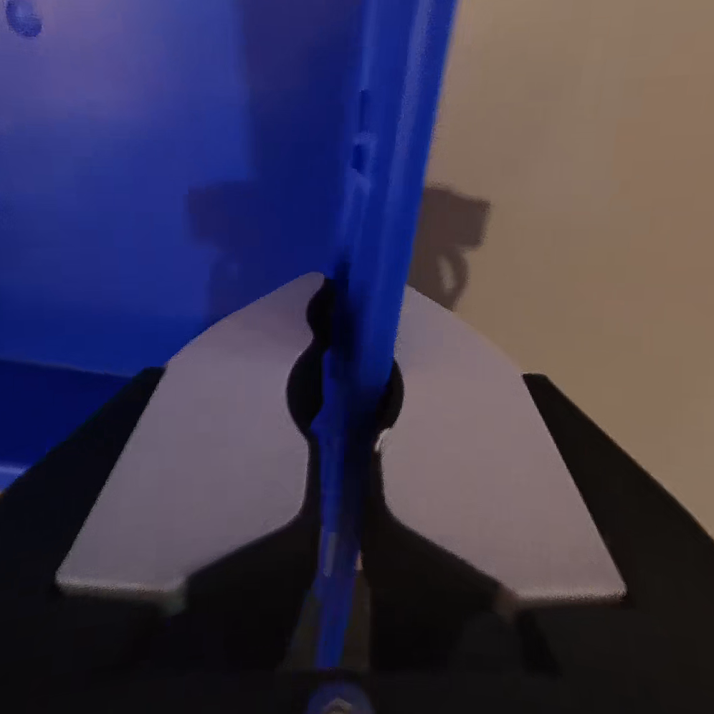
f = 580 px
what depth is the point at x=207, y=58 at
15 centimeters.
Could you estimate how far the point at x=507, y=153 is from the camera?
17 centimeters.
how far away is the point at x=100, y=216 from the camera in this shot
18 centimeters.
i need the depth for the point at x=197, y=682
5 centimeters.
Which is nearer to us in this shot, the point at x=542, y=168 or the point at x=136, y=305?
The point at x=542, y=168.
